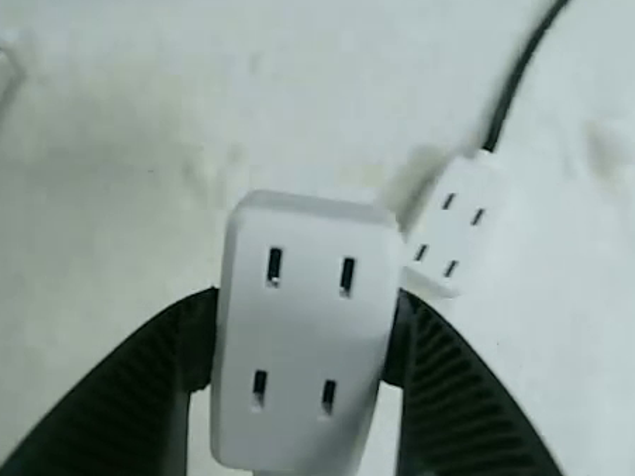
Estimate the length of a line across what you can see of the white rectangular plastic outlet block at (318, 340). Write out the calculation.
Actual span ~ 3.3 cm
Edge pixels: (217, 327), (386, 350)
Span in pixels = sqrt((386 - 217)**2 + (350 - 327)**2) = 171 px
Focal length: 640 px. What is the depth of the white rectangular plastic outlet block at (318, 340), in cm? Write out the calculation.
Depth = focal length * actual span / span in pixels = 640 * 3.3 / 171 = 12.4 cm
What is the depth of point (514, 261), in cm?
24.9
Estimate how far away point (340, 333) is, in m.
0.122
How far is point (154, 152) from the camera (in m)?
0.263
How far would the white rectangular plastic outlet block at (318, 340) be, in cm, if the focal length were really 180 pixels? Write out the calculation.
Depth = focal length * actual span / span in pixels = 180 * 3.3 / 171 = 3.5 cm
